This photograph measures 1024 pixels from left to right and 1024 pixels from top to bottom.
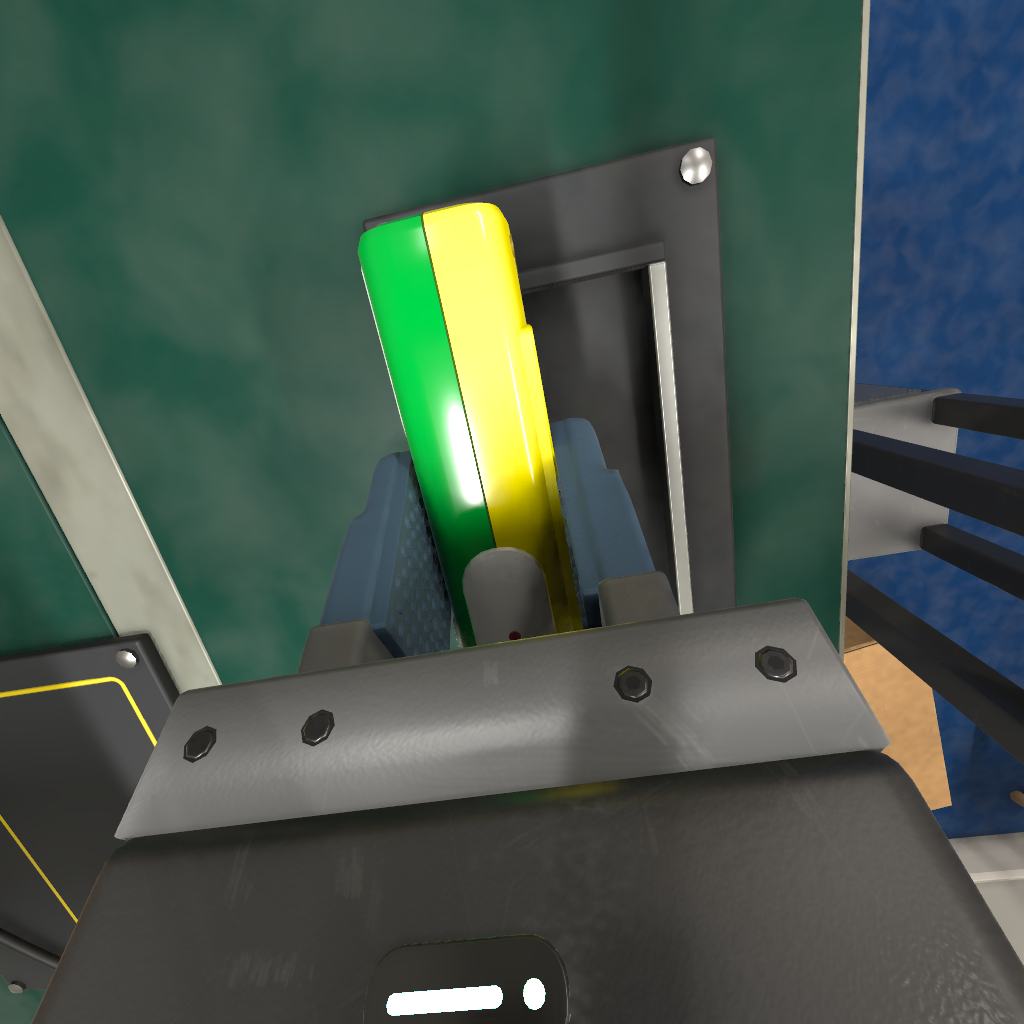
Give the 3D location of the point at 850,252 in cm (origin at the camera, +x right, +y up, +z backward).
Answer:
(11.9, 9.1, -16.4)

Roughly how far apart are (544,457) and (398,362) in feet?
0.125

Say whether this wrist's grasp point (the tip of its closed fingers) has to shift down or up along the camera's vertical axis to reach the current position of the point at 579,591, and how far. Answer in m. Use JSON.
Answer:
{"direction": "down", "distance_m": 0.021}

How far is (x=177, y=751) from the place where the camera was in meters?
0.066

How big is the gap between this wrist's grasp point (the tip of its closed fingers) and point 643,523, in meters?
0.085

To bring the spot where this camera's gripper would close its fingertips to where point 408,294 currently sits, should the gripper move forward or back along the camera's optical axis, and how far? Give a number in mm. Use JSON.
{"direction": "back", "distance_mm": 36}

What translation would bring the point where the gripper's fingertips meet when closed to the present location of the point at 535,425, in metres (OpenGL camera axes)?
(0.010, 0.013, 0.026)

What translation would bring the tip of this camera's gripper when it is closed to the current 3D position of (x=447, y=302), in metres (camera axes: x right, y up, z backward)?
(-0.009, 0.036, 0.036)

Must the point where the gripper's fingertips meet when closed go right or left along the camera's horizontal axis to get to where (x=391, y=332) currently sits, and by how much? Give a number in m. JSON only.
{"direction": "left", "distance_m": 0.021}

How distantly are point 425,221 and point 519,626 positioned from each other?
3.56 inches

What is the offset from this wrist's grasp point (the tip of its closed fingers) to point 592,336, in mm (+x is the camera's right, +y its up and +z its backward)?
(34, 57, -38)

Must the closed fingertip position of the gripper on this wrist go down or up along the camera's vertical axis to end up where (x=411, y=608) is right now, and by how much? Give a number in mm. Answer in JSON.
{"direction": "down", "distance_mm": 27}

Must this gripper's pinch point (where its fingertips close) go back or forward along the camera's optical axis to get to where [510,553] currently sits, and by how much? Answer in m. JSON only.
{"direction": "back", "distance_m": 0.021}

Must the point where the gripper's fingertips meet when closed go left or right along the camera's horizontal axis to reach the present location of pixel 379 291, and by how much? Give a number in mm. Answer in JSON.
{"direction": "left", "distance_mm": 23}

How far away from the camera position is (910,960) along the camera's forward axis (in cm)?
3.9

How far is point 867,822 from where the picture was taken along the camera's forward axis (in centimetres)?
4.6

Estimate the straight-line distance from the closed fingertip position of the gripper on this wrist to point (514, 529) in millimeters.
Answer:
25

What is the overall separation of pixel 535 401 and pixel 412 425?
28 mm

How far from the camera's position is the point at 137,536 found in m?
0.211

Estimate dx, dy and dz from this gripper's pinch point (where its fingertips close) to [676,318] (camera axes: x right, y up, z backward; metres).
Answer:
(0.063, 0.062, -0.035)
